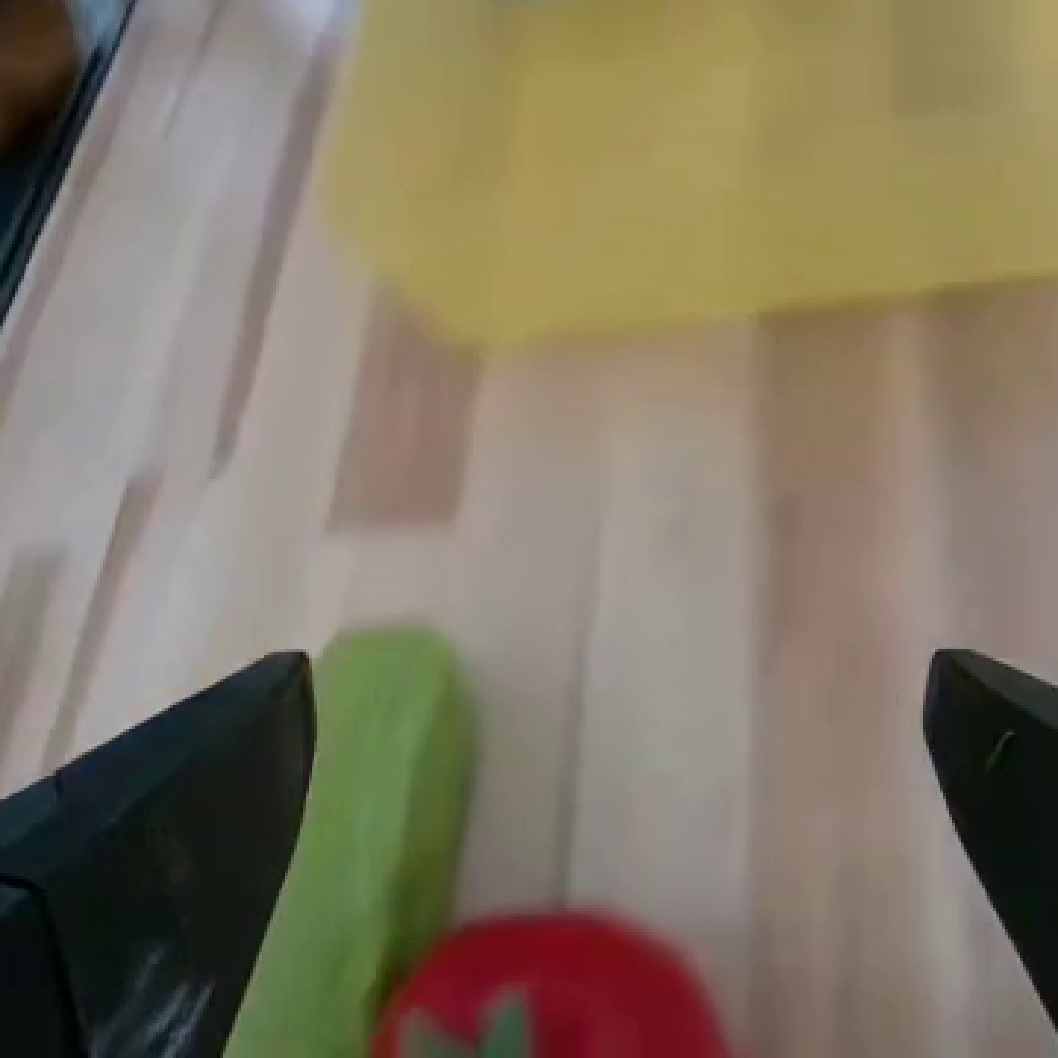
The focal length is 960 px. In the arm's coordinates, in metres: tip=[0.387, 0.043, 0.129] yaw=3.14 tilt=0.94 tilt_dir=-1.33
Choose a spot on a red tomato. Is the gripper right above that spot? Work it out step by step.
Red tomato: pixel (618, 997)
Going straight down, the gripper lands at: (762, 901)
Gap right in the image ≈ -0.022 m
Gap up in the image ≈ -0.023 m
Image right, in the arm's axes = (cos(yaw), sin(yaw)) = (cos(3.14), sin(3.14)) = (-1.000, 0.002)
Image up, in the arm's axes = (-sin(yaw), cos(yaw)) = (-0.002, -1.000)
Move = gap right · image right + gap up · image up = -0.022 · (-1.000, 0.002) + (-0.023) · (-0.002, -1.000) = (0.022, 0.023) m
New position = tip + move = (0.387, 0.043) + (0.022, 0.023) = (0.409, 0.066) m
Distance to move = √(0.022² + 0.023²) = 0.032 m
Lined up (within 0.02 m)? 0.032 ≥ 0.02, so no
